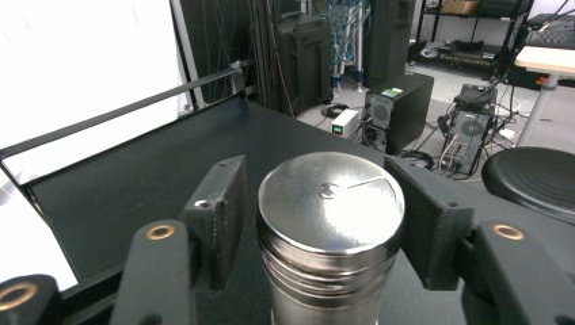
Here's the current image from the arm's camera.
**Who is nearer to the camera, the canister or point (456, 14)?**
The canister

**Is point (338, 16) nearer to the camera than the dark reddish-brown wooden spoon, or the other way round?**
Not in this picture

